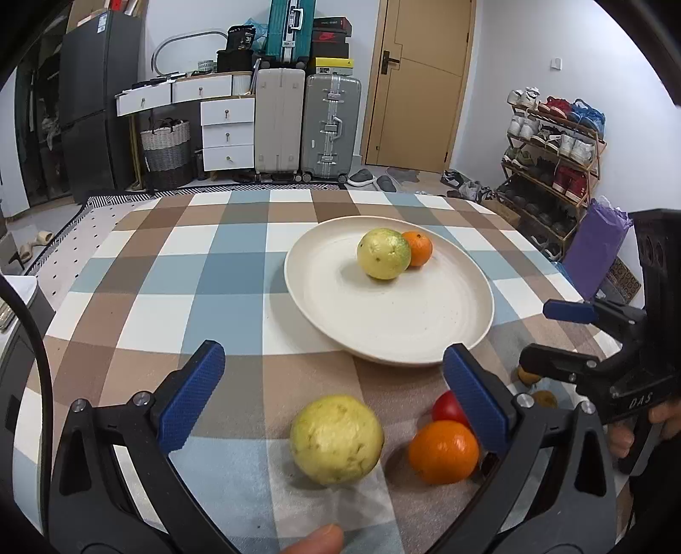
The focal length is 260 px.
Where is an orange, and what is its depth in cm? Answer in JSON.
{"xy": [418, 248], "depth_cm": 25.5}
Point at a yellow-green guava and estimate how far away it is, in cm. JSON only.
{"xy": [383, 254], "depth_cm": 22.2}
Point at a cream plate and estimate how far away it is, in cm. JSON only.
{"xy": [383, 324], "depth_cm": 20.9}
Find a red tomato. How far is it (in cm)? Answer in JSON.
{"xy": [449, 407], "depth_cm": 13.1}
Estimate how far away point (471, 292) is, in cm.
23.9
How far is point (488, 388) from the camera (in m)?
0.07
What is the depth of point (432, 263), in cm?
28.4
